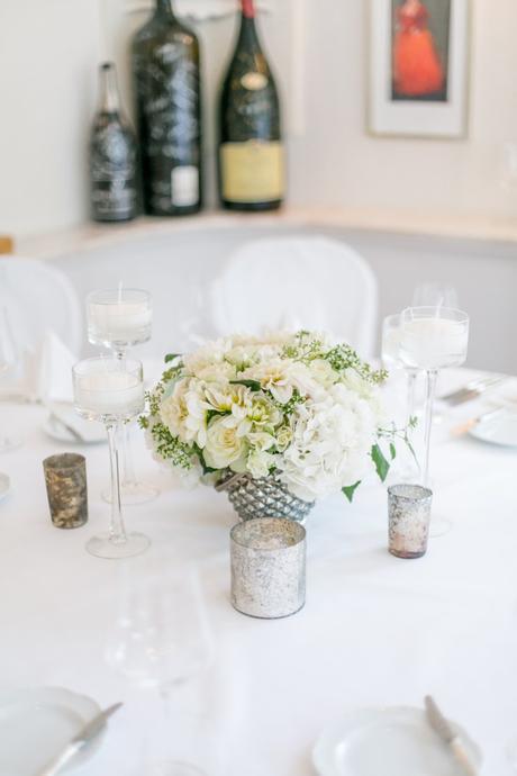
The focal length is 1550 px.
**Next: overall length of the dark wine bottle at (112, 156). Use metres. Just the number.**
0.336

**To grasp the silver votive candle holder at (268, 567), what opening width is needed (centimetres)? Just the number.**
7.9

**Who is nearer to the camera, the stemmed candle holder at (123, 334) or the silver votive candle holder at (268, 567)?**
silver votive candle holder

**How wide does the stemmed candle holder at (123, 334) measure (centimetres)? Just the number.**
7.5

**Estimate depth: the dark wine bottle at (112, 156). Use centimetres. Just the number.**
325.7

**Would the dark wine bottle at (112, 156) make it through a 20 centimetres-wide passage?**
Yes

